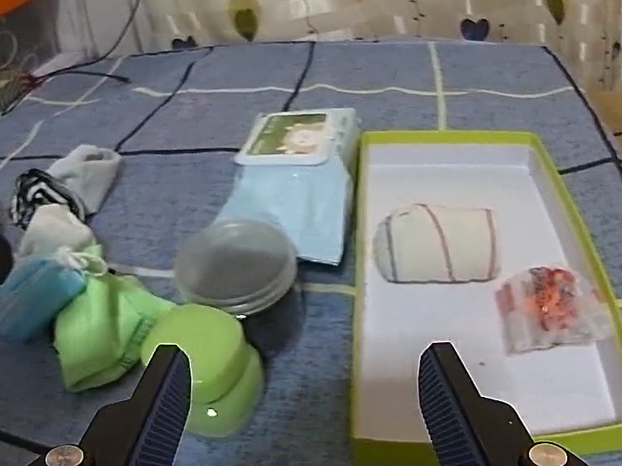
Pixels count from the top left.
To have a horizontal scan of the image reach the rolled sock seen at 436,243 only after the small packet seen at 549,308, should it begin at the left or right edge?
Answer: right
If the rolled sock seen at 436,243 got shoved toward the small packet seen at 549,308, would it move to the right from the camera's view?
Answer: yes
